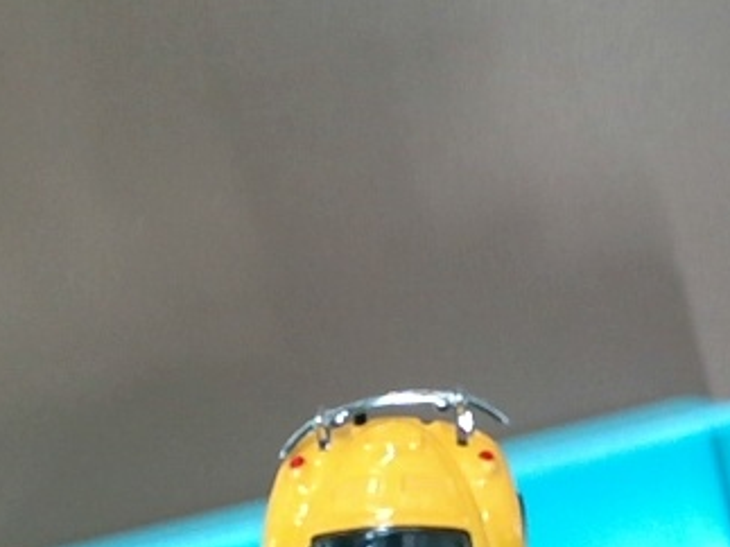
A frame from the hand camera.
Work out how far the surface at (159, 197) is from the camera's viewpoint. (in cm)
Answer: 33.2 cm
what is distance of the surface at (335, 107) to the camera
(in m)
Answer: 0.319 m
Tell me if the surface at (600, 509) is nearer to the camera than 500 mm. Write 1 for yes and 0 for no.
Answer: 1
